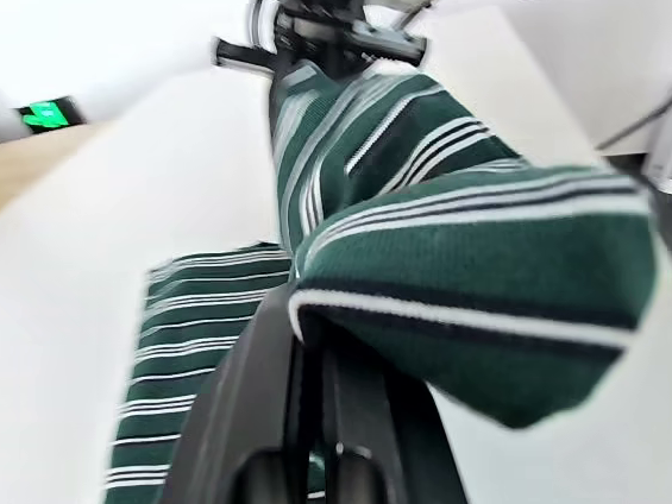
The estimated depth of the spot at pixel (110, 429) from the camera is 20 cm.
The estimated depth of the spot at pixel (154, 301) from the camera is 28 cm.
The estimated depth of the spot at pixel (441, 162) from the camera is 10 cm.
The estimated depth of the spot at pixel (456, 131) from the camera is 10 cm.
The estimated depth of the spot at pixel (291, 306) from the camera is 6 cm.
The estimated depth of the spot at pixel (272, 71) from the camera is 21 cm.
